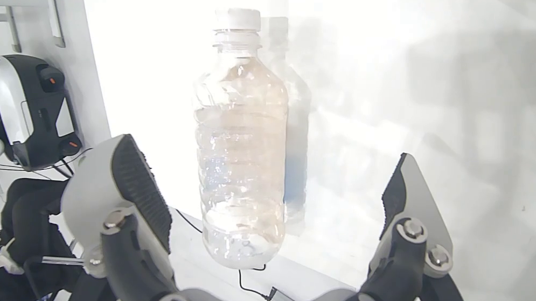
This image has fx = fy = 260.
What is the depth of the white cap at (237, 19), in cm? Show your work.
Real size ~ 2.5 cm
Endpoints: (217, 19), (260, 20)
Size in pixels = sqrt((260 - 217)**2 + (20 - 19)**2) = 43 px
Distance from the camera = focal length * real size / size in pixels = 260 * 2.5 / 43 = 15.1 cm
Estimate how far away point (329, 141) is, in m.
0.19
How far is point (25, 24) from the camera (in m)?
1.56
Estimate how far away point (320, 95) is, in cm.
17.9
